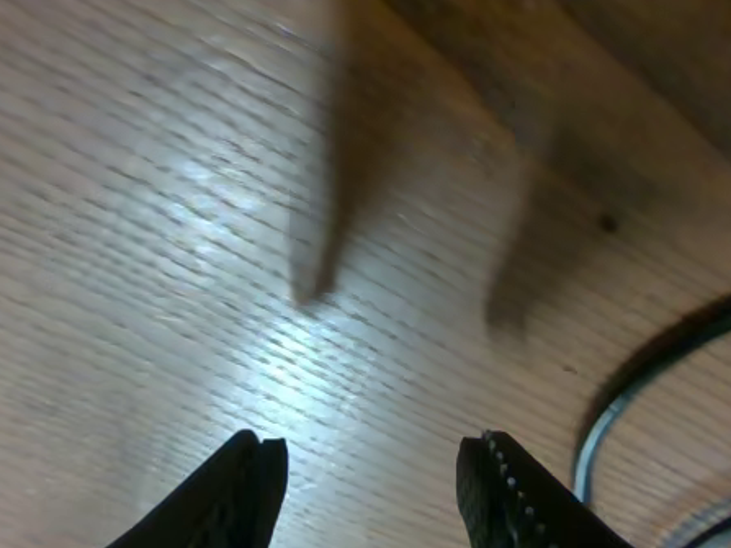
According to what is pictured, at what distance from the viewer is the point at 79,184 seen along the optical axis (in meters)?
0.100

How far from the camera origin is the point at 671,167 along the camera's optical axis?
0.093 m

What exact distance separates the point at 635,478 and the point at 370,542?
0.235ft

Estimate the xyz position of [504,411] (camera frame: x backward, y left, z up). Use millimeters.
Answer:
(-121, -32, -31)

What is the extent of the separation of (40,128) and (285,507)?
0.349 ft

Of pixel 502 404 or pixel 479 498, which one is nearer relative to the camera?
pixel 479 498

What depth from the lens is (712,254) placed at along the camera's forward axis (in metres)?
0.100

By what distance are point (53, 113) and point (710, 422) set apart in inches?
5.94

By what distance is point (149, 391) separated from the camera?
12.4 centimetres

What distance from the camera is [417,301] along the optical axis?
10.9cm

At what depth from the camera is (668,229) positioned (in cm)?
9.8

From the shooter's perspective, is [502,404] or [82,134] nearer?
[82,134]

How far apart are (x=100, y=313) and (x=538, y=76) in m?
0.099

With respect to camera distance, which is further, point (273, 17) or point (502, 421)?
point (502, 421)

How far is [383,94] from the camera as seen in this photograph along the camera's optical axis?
0.090 m

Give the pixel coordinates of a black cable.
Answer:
(695, 326)

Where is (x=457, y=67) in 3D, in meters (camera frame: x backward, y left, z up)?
(-0.087, -0.015, 0.034)

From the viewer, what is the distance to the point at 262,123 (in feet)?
0.305
